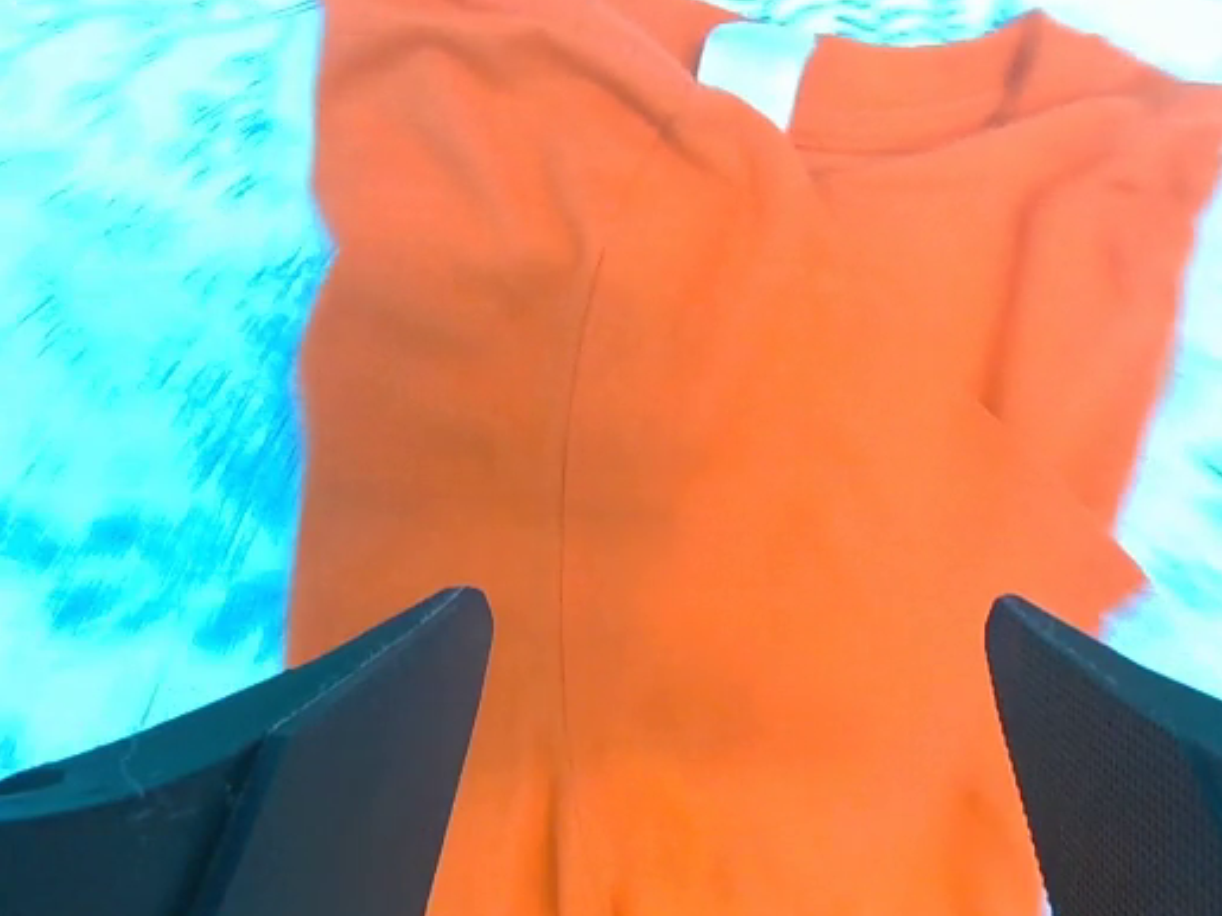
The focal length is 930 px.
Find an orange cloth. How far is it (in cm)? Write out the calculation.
Location: (743, 397)
Edge pixels: (306, 486), (1112, 520)
Span in the image = √((1112 − 306)² + (520 − 486)²) = 807 px
Physical span ≈ 23.7 cm
Depth = focal length × physical span / span in the image = 930 × 23.7 / 807 = 27.3 cm
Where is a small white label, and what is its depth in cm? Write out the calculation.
Location: (753, 60)
Edge pixels: (702, 50), (799, 82)
Span in the image = √((799 − 702)² + (82 − 50)²) = 102 px
Physical span ≈ 2.8 cm
Depth = focal length × physical span / span in the image = 930 × 2.8 / 102 = 25.5 cm
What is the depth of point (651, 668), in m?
0.26
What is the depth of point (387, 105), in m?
0.23
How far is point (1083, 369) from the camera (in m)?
0.29
